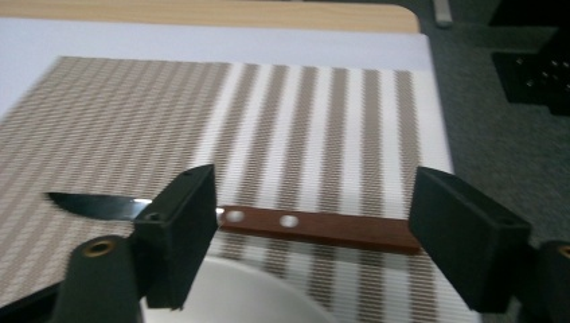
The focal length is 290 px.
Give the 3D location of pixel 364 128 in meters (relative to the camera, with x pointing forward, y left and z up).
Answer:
(0.188, -0.052, 0.021)

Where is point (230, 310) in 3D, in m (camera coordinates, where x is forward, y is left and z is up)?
(0.127, 0.023, -0.065)

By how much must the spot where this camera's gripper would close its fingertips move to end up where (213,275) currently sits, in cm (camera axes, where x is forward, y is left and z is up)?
(1.4, 4.0, -4.3)

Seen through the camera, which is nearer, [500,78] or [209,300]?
[209,300]

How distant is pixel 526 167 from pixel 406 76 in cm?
105.5

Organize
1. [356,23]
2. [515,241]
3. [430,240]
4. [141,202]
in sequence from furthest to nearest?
1. [356,23]
2. [141,202]
3. [430,240]
4. [515,241]

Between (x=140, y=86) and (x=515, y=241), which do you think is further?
(x=140, y=86)

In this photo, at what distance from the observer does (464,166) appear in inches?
39.08

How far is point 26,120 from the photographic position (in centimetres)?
20.7

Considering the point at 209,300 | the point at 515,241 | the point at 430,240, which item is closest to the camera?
the point at 515,241

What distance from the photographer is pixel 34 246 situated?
153 millimetres

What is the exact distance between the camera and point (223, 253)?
0.146 m

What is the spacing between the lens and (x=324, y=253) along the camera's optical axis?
0.471 feet

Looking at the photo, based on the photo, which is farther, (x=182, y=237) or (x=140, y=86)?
(x=140, y=86)

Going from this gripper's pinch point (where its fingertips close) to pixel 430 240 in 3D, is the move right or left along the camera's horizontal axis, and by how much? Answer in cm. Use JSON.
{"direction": "right", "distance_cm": 3.5}

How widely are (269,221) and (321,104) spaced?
93 mm

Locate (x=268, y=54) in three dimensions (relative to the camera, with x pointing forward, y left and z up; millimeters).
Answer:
(236, 13, 86)

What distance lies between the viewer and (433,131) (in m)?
0.183

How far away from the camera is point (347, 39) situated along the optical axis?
242 millimetres

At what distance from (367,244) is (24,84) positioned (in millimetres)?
280

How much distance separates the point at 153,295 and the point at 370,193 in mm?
123

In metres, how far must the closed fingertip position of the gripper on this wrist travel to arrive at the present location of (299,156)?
0.066

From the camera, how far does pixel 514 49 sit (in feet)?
4.317

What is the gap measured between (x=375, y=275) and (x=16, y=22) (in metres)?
0.390

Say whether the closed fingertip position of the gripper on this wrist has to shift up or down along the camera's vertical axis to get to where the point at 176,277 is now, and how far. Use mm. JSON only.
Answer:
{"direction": "down", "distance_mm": 21}

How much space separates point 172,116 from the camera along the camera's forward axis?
0.201 m

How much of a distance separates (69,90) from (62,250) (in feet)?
0.437
